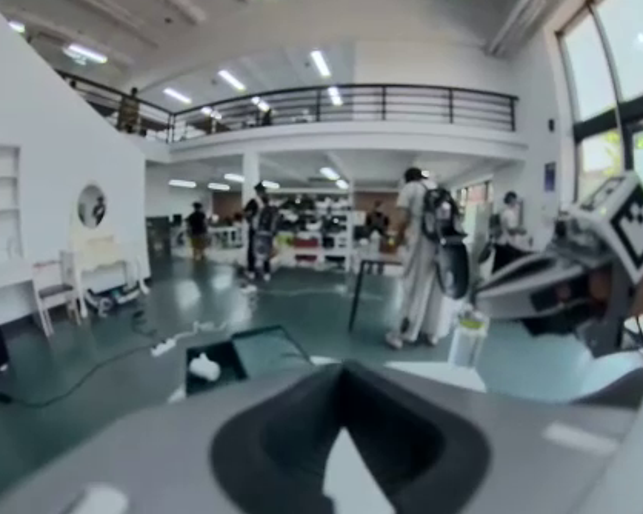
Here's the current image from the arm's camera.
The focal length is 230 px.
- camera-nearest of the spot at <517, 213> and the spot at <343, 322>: spot at <343, 322>
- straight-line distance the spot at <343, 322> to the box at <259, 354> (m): 2.02
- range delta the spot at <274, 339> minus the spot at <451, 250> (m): -0.97
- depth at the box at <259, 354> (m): 0.50
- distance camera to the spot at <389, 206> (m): 7.40
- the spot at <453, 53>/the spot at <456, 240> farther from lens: spot at <453, 53>
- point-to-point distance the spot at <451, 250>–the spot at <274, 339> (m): 1.46
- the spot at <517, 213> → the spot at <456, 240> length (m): 3.29
